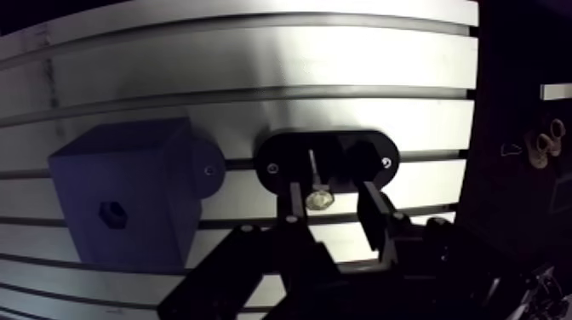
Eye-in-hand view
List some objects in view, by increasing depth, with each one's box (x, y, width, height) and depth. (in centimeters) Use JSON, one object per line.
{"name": "purple plastic box", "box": [49, 118, 176, 154], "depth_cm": 16.4}
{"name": "metal bolt", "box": [306, 191, 29, 19], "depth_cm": 18.7}
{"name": "black mounting plate", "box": [254, 130, 146, 65], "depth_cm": 22.1}
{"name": "metal bolt", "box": [267, 163, 12, 11], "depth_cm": 22.3}
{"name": "brown shoe", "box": [524, 131, 30, 38], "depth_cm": 119.9}

